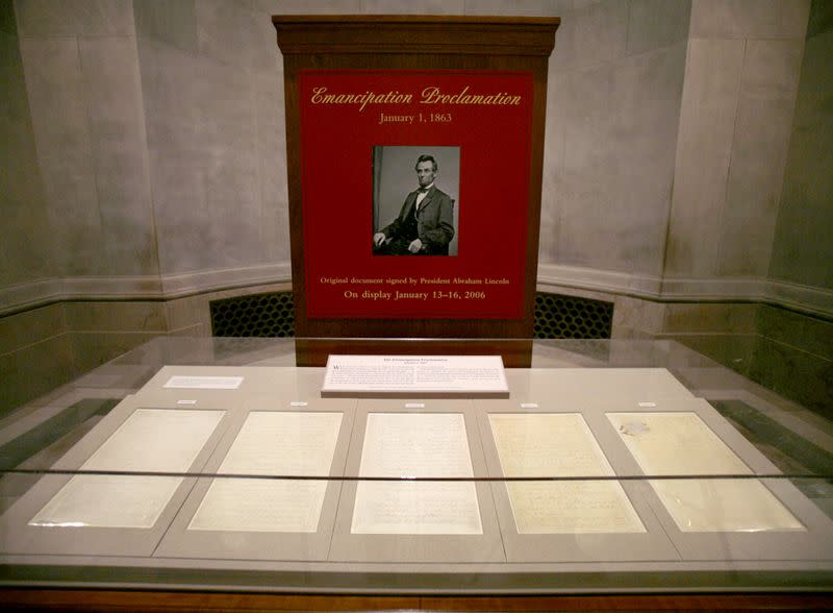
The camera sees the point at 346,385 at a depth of 49.9 inches.
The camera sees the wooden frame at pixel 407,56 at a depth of 50.6 inches.
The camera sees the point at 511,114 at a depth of 51.9 inches.
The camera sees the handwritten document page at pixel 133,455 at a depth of 41.3 inches.
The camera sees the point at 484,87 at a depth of 51.3 inches.
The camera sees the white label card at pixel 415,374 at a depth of 51.3 inches.
